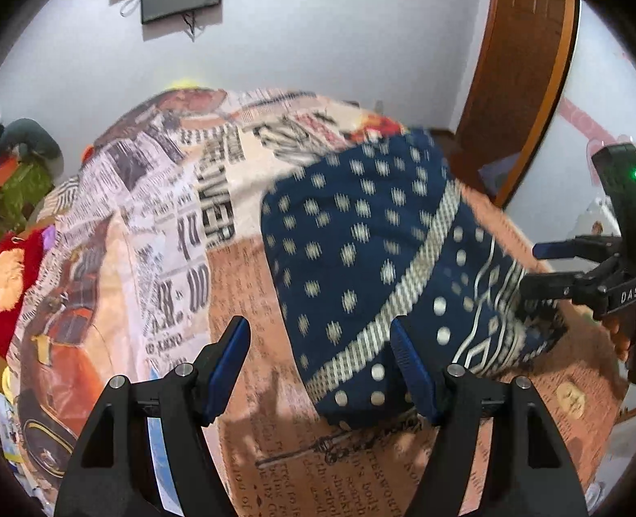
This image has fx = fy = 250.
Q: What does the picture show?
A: Black and blue gripper jaws face a patterned navy cloth lying on a bed with a newspaper-print cover, with another robot arm at the right.
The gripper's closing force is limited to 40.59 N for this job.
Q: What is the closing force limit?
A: 40.59 N
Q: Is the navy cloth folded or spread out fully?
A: It looks folded into a compact shape.
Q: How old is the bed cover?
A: I can't tell its age from the photo.
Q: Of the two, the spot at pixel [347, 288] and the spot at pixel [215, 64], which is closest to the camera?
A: The spot at pixel [347, 288]
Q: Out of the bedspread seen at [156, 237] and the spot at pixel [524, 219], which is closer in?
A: The bedspread seen at [156, 237]
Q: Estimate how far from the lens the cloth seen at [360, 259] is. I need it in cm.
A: 16 cm
